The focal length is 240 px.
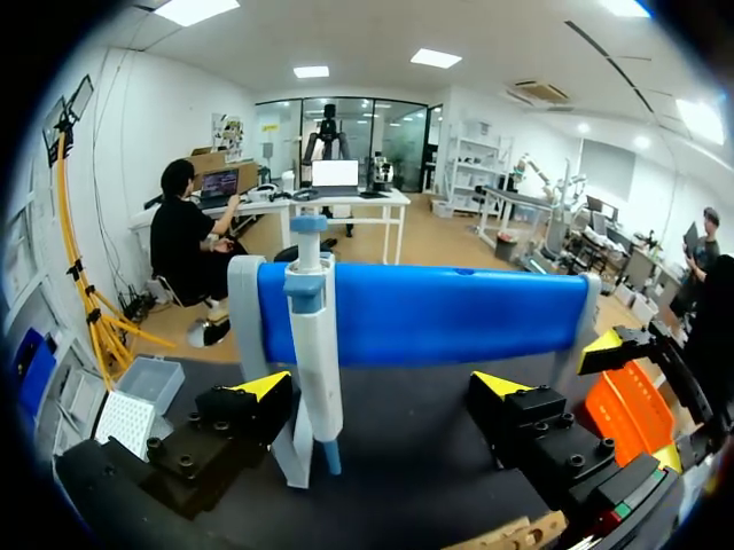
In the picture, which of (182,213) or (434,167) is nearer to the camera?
(182,213)

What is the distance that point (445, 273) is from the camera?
148mm

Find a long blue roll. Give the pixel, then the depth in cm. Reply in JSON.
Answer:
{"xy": [424, 315], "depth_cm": 15.4}

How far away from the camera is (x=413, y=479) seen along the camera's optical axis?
0.791ft

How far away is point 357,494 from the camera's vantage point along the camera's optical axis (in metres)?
0.220

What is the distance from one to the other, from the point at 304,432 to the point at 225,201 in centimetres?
174.8

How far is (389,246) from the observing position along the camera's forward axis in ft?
9.043

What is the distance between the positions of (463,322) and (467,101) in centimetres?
486.5

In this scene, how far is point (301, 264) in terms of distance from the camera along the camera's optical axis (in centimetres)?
11.0

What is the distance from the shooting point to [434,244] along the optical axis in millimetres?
2886

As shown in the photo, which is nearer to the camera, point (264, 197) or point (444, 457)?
point (444, 457)

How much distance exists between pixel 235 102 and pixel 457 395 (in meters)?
5.230

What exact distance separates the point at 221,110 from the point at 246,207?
10.605 feet

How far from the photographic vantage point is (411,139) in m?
4.878

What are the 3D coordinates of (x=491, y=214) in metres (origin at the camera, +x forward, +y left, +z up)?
(4.335, -2.239, 1.432)

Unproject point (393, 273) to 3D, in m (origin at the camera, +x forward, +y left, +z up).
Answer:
(0.147, -0.009, 0.008)

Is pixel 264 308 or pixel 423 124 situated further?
pixel 423 124

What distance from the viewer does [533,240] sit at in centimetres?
294.6
